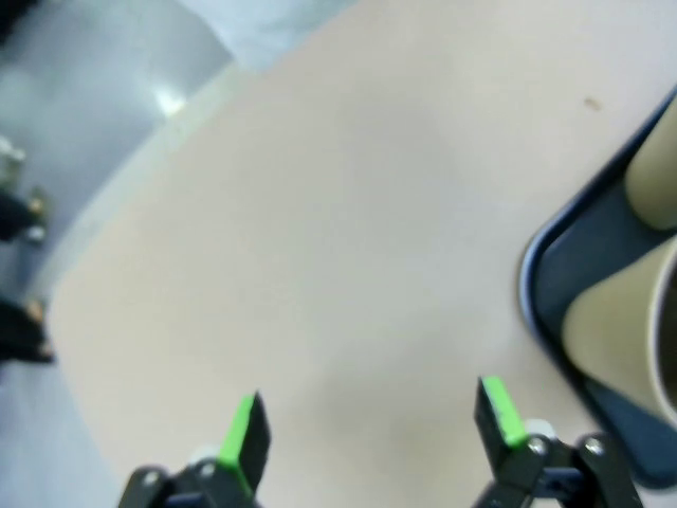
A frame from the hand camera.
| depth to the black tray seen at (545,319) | 25 centimetres. |
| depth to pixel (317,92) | 33 centimetres. |
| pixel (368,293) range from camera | 29 centimetres. |
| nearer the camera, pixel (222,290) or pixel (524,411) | Pixel (524,411). |
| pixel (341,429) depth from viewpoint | 28 centimetres. |
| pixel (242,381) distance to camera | 30 centimetres. |
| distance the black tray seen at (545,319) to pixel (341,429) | 17 centimetres. |
